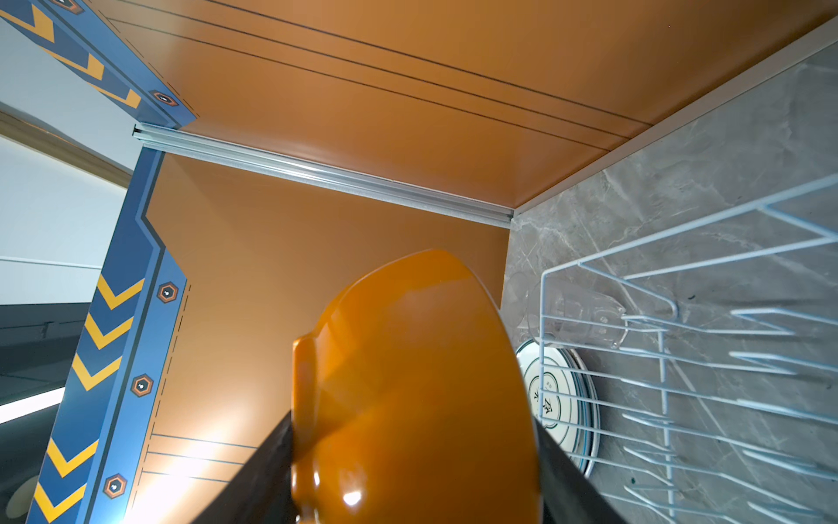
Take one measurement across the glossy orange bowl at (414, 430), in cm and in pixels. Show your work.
True span ~ 6.6 cm
Edges: (293, 387), (523, 387)
Span in pixels = 523 - 293 = 230 px
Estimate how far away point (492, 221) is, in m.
0.798
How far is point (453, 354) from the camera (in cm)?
8.2
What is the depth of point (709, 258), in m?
0.284
